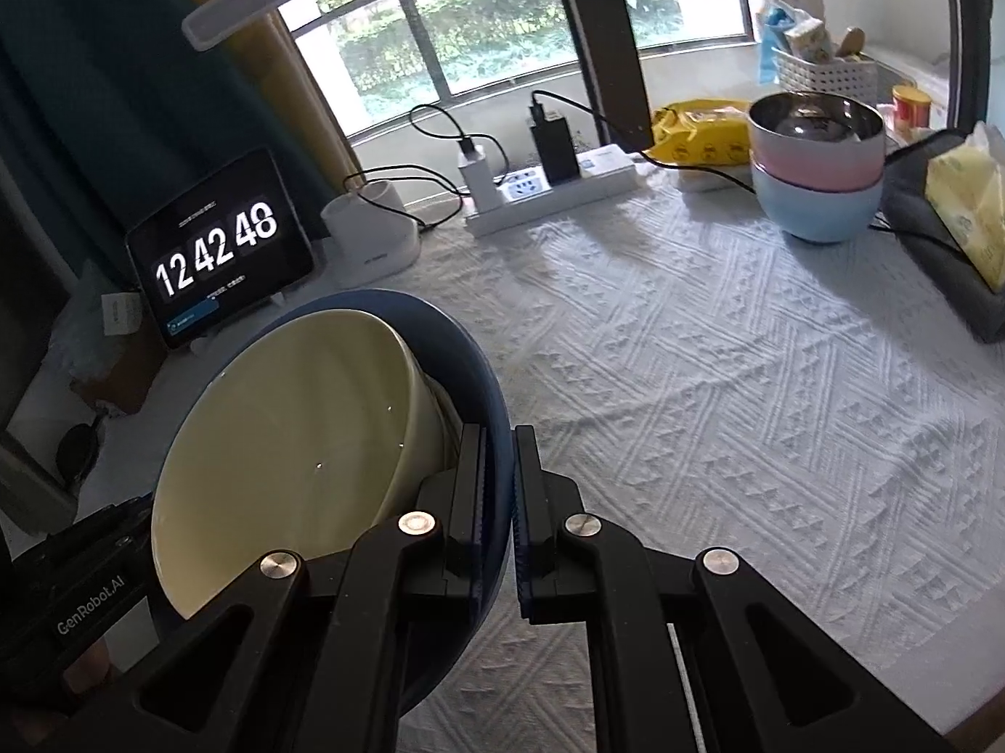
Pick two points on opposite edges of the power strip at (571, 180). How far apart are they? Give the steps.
Real size: about 18.5 cm
Opposite edges: (464, 214), (633, 162)
Size in the image = sqrt((633 - 464)^2 + (214 - 162)^2) = 177 px
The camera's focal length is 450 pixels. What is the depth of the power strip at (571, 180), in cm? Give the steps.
Depth = focal length * real size / size in the image = 450 * 18.5 / 177 = 47.0 cm
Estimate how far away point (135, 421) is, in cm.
42.0
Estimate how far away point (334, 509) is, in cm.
15.7
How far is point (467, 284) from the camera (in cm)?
41.1
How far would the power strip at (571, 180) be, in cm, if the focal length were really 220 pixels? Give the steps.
Depth = focal length * real size / size in the image = 220 * 18.5 / 177 = 23.0 cm
